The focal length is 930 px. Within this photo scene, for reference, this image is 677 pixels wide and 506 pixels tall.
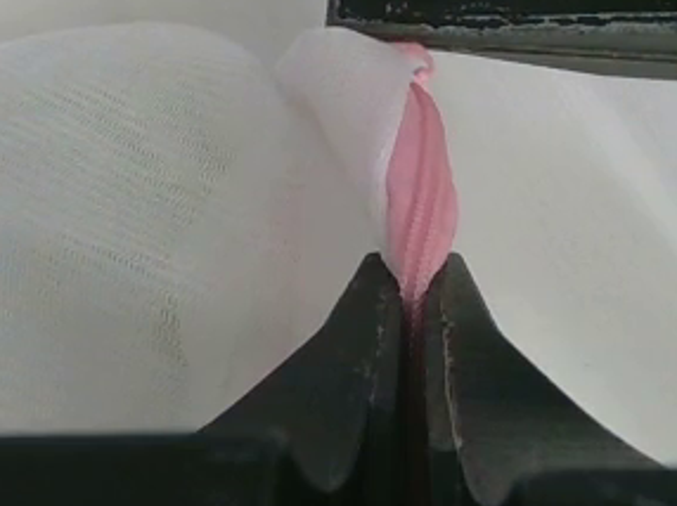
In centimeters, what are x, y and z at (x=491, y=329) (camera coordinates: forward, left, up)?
(10.8, -1.8, -0.9)

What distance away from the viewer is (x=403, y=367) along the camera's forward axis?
10.5 centimetres

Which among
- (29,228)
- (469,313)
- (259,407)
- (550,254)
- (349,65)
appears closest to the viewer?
(259,407)

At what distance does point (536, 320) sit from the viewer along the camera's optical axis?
355 millimetres

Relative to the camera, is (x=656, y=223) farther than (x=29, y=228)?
Yes

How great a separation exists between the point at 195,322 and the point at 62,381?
4.3 centimetres

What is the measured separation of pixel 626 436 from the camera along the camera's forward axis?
14.27 inches

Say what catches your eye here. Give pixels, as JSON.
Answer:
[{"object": "twisted pink zipper band", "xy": [420, 171]}]

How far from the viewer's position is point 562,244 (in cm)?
36.6

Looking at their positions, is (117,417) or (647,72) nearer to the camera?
(647,72)

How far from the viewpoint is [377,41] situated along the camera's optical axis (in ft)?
0.58

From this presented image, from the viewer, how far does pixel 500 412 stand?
0.274 ft

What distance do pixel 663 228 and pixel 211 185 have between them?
0.650 ft

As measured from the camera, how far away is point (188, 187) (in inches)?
12.07

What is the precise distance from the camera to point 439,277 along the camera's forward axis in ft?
0.42

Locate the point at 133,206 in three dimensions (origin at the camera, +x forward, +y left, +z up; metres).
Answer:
(0.298, 0.064, 0.015)

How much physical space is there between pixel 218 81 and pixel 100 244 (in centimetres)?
7.0

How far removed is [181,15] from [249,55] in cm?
2.7
